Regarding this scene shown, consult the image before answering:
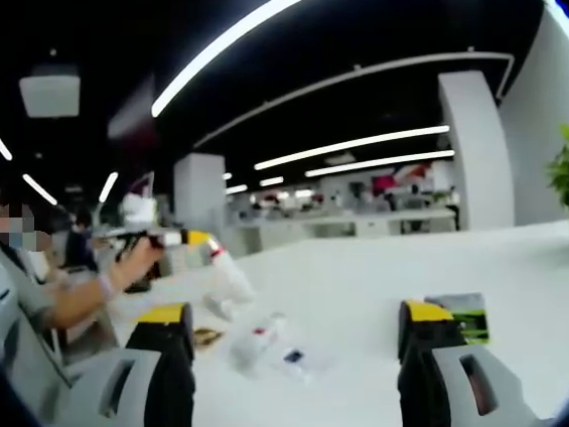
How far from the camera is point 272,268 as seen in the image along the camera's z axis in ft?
2.42

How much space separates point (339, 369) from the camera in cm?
20.2

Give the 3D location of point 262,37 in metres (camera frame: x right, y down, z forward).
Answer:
(-0.297, -2.066, 1.887)

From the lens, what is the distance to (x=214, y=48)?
154.0cm

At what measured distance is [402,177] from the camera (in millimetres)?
4439

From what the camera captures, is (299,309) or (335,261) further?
(335,261)

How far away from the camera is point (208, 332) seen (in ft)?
1.02

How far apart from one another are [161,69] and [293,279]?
9.818ft

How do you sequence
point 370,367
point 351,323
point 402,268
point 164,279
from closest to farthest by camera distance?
point 370,367, point 351,323, point 402,268, point 164,279

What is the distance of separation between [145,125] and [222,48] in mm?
1460

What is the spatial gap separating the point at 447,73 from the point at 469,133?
3.103 ft

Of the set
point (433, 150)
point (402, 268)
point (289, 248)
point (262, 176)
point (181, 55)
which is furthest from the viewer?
point (262, 176)

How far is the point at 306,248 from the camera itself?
1037 millimetres

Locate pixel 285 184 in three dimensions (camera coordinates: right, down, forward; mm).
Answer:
(23, -748, 5555)

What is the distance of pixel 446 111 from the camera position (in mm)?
2076

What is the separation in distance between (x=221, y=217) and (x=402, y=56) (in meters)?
4.45

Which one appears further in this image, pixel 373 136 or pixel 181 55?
pixel 373 136

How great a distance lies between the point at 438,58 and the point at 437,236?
7.968 feet

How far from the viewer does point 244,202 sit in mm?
5583

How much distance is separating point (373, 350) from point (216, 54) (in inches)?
94.66

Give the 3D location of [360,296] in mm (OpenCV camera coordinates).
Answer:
(156, 175, 405)

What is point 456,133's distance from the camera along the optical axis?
187.1 centimetres

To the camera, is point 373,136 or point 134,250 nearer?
point 134,250
